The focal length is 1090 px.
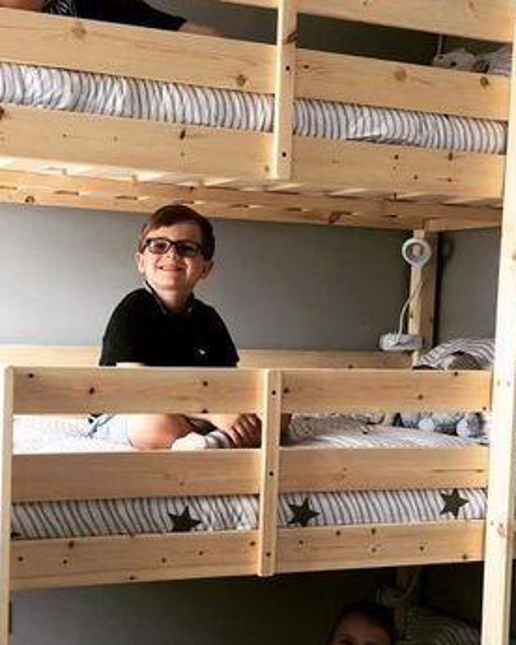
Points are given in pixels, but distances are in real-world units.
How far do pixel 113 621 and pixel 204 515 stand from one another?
119 centimetres

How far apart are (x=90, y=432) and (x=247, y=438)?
49cm

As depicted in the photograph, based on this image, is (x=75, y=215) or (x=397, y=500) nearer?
(x=397, y=500)

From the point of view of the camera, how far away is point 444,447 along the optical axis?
2.39 m

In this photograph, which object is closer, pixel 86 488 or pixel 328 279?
pixel 86 488

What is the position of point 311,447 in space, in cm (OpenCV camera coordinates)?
(11, 26, 224)

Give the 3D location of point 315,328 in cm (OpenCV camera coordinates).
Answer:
(18, 2, 347)

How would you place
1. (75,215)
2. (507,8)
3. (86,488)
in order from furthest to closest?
1. (75,215)
2. (507,8)
3. (86,488)

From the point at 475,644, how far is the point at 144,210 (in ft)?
5.05

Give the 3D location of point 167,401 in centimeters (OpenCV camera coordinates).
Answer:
(-17, 15, 208)

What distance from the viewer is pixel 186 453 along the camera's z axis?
2.11m

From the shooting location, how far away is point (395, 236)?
11.8 ft

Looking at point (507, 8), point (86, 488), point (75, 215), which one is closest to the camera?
point (86, 488)

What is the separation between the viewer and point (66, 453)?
6.63 feet

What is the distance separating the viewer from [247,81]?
2.10 m

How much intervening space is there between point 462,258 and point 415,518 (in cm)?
132

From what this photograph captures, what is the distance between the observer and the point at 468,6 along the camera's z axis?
236 cm

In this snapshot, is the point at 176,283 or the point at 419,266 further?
the point at 419,266

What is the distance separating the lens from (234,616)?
3.33 m

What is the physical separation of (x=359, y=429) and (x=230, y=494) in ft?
2.02

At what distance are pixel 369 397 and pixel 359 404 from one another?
0.09 ft

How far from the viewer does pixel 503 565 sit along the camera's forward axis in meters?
2.43

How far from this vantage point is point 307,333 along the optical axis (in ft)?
11.3
